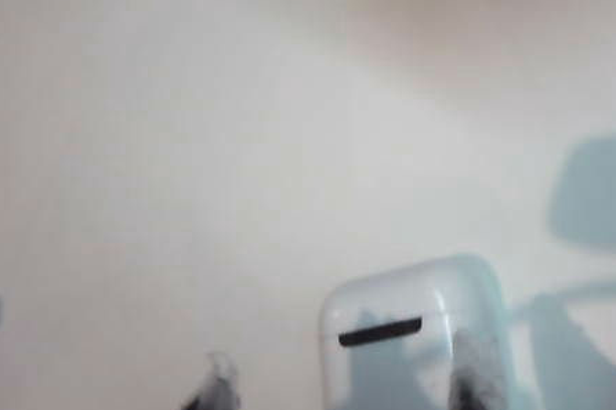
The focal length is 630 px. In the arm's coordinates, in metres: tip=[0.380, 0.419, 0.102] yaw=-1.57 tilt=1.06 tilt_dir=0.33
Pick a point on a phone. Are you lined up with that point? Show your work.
Phone: pixel (399, 385)
Where the gripper would land if lowered straight down: (453, 397)
Gap right in the image ~ -0.013 m
Gap up in the image ~ 0.003 m
Image right, in the arm's axes = (cos(yaw), sin(yaw)) = (cos(-1.57), sin(-1.57)) = (0.001, -1.000)
Image up, in the arm's axes = (-sin(yaw), cos(yaw)) = (1.000, 0.001)
Move = gap right * image right + gap up * image up = -0.013 * (0.001, -1.000) + 0.003 * (1.000, 0.001) = (0.003, 0.013) m
Goal = tip + move = (0.380, 0.419) + (0.003, 0.013) = (0.383, 0.432) m
Distance to move = sqrt(0.003**2 + 0.013**2) = 0.013 m
Lined up (within 0.02 m)? 0.013 < 0.02, so yes
